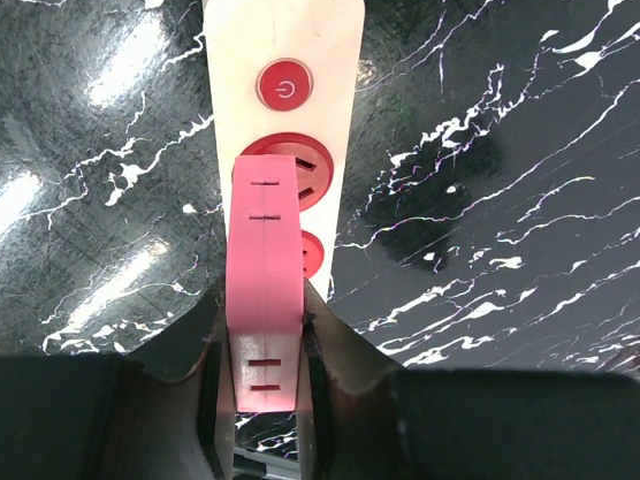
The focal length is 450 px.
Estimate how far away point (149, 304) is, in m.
0.253
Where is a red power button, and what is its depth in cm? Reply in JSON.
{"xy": [286, 84], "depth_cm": 13.7}
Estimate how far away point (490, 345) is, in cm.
33.6
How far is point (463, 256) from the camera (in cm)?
25.5
